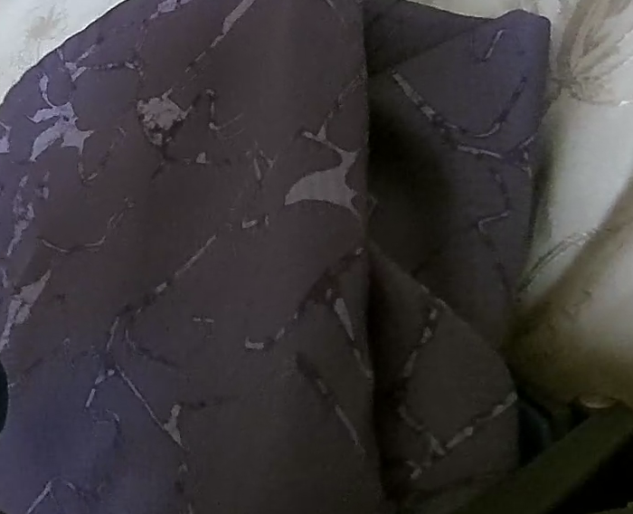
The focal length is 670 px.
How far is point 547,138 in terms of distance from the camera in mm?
119

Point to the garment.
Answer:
(223, 176)

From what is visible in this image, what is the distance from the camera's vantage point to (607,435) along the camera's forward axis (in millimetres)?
85

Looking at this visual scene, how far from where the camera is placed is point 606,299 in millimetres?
113

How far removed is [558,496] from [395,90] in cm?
8.8

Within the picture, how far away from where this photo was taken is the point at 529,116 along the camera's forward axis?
0.119 meters

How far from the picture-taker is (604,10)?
126 millimetres

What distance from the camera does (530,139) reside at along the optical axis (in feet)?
0.386

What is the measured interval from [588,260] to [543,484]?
54 mm

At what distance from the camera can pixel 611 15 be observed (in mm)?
124

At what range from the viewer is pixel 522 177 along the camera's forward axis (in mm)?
115

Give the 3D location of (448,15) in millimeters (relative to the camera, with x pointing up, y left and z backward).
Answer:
(51, -29, -136)

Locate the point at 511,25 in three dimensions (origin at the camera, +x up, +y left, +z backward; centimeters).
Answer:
(4.6, -4.1, -12.8)
